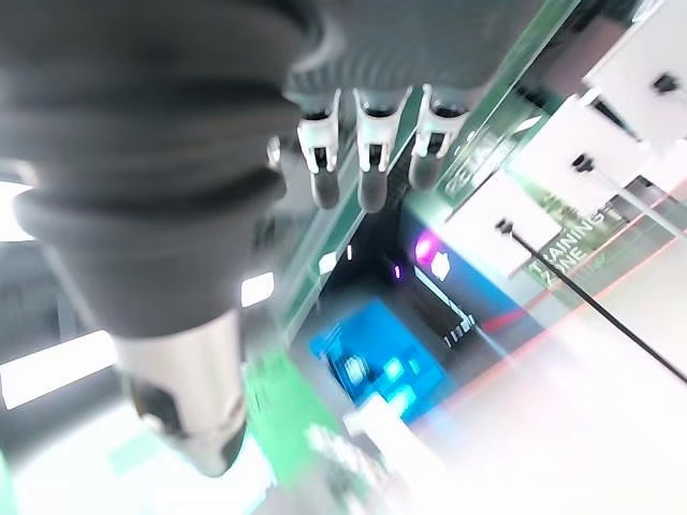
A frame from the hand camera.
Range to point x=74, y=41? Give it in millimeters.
about 82 mm
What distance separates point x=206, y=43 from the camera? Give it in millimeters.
about 90 mm
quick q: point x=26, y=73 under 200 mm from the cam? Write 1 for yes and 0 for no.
1
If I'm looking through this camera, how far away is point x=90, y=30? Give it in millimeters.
about 81 mm
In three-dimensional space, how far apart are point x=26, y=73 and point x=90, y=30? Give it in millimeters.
about 21 mm
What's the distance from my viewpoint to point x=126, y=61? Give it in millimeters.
about 86 mm
